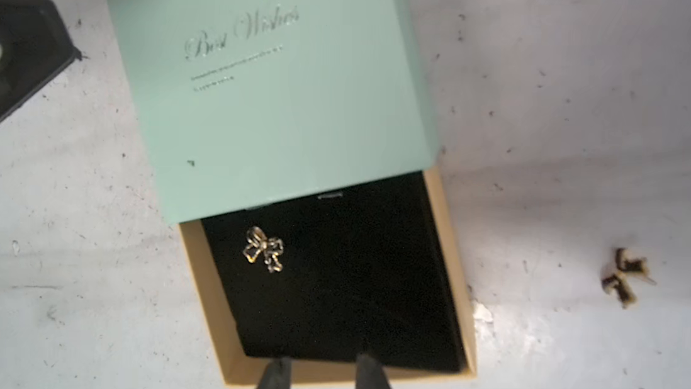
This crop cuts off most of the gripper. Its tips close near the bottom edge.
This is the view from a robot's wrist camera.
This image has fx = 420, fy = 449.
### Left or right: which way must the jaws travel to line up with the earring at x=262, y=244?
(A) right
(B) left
(B)

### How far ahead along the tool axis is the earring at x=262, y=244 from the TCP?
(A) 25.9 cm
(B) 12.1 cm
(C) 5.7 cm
(C)

